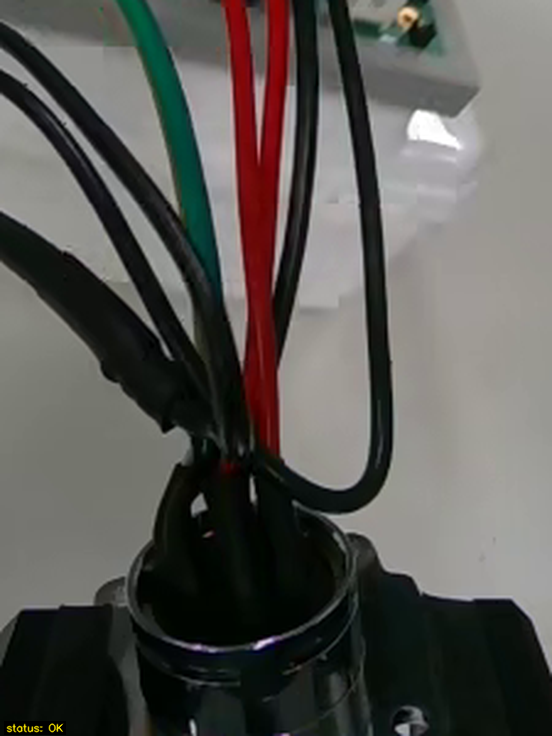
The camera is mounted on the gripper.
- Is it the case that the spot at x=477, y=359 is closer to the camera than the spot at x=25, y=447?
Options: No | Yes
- No
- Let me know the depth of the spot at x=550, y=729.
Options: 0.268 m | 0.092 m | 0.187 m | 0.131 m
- 0.092 m
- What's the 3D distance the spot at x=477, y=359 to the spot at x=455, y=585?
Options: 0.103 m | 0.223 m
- 0.103 m
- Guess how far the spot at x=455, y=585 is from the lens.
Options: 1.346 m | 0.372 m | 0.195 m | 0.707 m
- 0.372 m
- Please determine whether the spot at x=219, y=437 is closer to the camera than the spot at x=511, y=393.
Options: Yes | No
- Yes
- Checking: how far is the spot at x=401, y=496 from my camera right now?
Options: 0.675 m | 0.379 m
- 0.379 m
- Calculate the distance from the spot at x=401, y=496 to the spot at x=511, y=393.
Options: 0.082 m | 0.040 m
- 0.082 m
